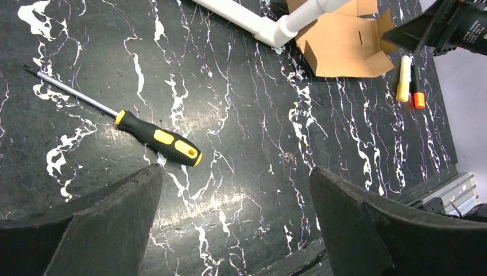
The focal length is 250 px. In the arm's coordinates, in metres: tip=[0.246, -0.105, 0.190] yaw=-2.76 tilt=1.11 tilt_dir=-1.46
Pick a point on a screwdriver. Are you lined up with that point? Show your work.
Screwdriver: pixel (180, 150)
Spot straight below the gripper: (167, 175)
Offset right in the image ~ 0.006 m
Offset up in the image ~ 0.027 m
Image right, in the arm's axes = (cos(yaw), sin(yaw)) = (cos(-2.76), sin(-2.76)) = (-0.928, -0.372)
Image up, in the arm's axes = (-sin(yaw), cos(yaw)) = (0.372, -0.928)
Move = offset right * image right + offset up * image up = 0.006 * (-0.928, -0.372) + 0.027 * (0.372, -0.928) = (0.004, -0.027) m
Goal = tip + move = (0.246, -0.105) + (0.004, -0.027) = (0.250, -0.132) m
Length of the move = sqrt(0.004**2 + (-0.027)**2) = 0.027 m
Lined up (within 0.02 m)? 0.027 >= 0.02, so no
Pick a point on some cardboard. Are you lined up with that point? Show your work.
Cardboard: pixel (346, 51)
Spot straight below the gripper: (167, 175)
Offset right in the image ~ 0.332 m
Offset up in the image ~ 0.246 m
Image right, in the arm's axes = (cos(yaw), sin(yaw)) = (cos(-2.76), sin(-2.76)) = (-0.928, -0.372)
Image up, in the arm's axes = (-sin(yaw), cos(yaw)) = (0.372, -0.928)
Move = offset right * image right + offset up * image up = 0.332 * (-0.928, -0.372) + 0.246 * (0.372, -0.928) = (-0.217, -0.352) m
Goal = tip + move = (0.246, -0.105) + (-0.217, -0.352) = (0.029, -0.457) m
Length of the move = sqrt((-0.217)**2 + (-0.352)**2) = 0.414 m
Lined up (within 0.02 m)? 0.414 >= 0.02, so no
